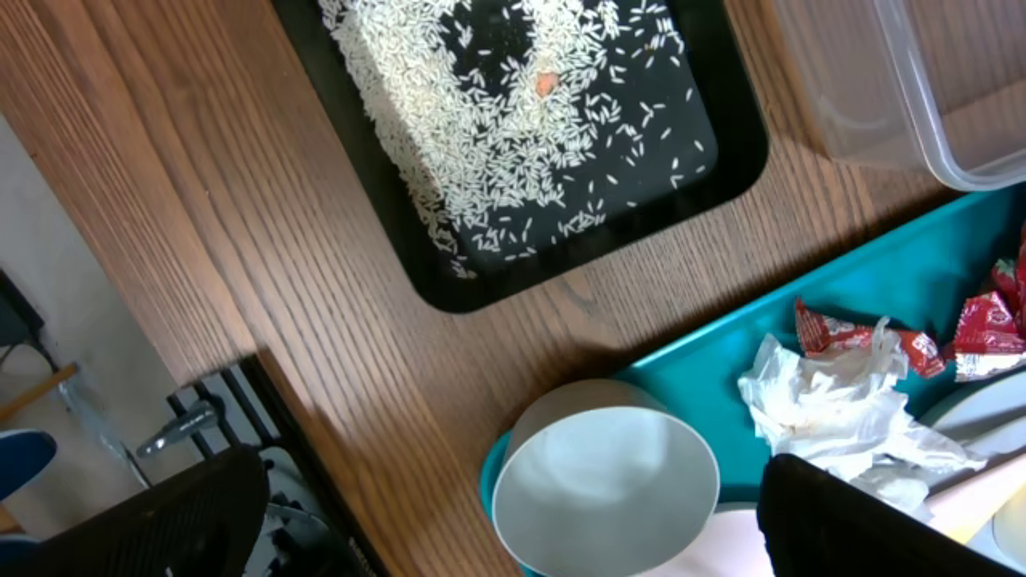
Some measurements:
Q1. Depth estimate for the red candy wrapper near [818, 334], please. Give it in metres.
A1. 0.278

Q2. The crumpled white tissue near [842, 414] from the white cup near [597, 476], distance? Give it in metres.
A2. 0.141

